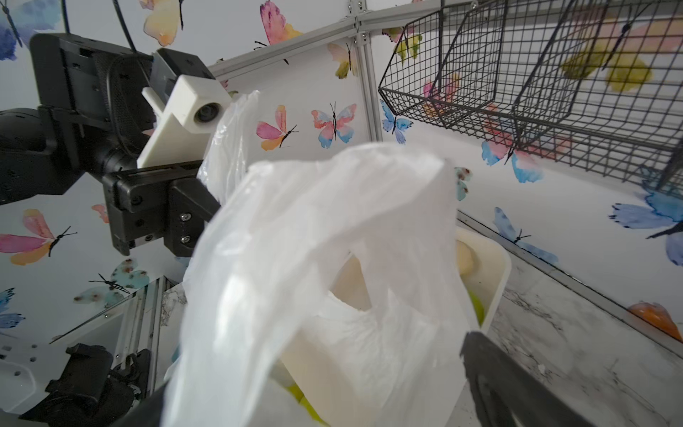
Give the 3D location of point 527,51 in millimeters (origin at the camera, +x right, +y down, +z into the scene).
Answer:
(258, -210, 335)

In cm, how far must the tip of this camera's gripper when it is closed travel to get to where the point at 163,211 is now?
16.4

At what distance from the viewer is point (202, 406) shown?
64mm

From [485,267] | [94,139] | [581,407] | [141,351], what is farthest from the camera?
[141,351]

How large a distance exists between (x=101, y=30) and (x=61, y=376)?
1.741 ft

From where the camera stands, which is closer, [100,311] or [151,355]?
[151,355]

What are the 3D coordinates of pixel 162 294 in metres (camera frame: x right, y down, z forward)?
(-0.465, 0.197, 0.614)

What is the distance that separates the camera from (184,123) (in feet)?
0.51

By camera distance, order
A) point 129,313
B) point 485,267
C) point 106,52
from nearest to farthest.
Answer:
point 106,52 < point 485,267 < point 129,313

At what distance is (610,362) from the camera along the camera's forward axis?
12.94 inches

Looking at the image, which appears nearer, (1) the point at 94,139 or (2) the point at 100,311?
(1) the point at 94,139

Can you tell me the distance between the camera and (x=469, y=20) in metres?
0.37

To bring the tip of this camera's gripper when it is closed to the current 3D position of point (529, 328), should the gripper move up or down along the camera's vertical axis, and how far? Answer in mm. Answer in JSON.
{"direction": "down", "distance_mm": 122}

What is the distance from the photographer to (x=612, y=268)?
0.38m

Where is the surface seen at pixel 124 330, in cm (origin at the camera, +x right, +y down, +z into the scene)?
(-51.1, 25.6, 55.6)

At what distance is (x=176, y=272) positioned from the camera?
2.207 ft

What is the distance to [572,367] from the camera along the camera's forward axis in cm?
33.4

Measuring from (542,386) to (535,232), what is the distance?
20.20 inches

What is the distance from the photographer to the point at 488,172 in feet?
1.64

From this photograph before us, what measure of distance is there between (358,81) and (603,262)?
64.7cm

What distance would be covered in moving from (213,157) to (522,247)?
1.923 feet

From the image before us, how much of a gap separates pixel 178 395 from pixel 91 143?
24.2 cm

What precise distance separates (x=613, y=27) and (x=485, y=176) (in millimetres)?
273

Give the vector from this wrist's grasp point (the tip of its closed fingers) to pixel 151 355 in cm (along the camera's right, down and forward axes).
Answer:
(-39.9, 22.7, 39.9)

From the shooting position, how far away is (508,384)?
0.07m

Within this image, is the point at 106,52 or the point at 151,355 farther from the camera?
the point at 151,355

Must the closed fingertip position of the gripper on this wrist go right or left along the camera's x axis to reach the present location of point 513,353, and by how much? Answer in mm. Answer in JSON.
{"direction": "right", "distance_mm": 258}
